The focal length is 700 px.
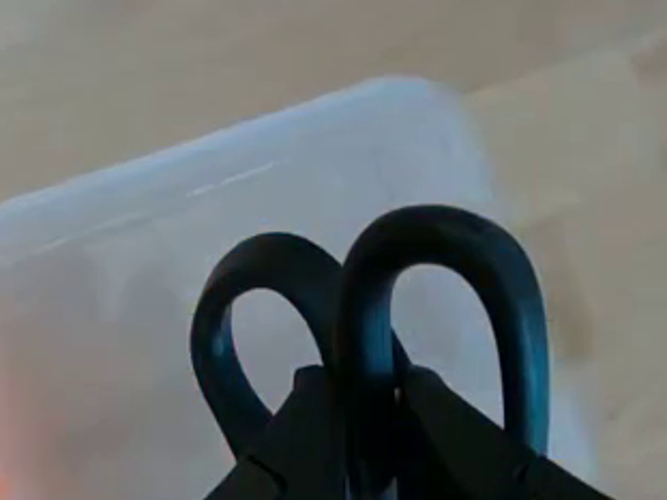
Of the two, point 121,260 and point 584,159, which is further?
point 584,159

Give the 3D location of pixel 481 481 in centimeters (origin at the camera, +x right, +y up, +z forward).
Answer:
(1.5, -2.3, 7.0)

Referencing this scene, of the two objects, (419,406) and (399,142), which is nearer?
(419,406)

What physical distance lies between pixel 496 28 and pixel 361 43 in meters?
0.048

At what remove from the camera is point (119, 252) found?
0.177 meters

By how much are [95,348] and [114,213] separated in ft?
0.116

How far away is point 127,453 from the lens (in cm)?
17.4

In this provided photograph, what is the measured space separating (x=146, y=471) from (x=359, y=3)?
14.5cm

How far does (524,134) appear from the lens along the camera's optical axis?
22.9cm

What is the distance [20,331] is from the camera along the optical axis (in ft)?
0.550

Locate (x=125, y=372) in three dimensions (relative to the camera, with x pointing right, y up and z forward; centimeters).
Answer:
(-5.4, -3.1, 17.5)

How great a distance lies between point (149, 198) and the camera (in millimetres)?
182

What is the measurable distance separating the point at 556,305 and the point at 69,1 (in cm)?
17.2

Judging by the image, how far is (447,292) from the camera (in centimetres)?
21.4

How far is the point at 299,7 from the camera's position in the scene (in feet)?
0.657

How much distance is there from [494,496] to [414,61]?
16.9 centimetres

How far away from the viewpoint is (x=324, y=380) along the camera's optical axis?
0.325ft

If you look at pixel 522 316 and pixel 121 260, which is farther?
pixel 121 260

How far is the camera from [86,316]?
6.80 inches

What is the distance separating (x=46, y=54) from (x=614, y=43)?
0.604 ft

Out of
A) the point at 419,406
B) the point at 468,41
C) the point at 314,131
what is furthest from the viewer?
the point at 468,41

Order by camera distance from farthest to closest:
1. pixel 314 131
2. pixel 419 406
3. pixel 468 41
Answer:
pixel 468 41 → pixel 314 131 → pixel 419 406

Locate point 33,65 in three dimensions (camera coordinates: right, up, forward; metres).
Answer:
(-0.076, 0.047, 0.173)
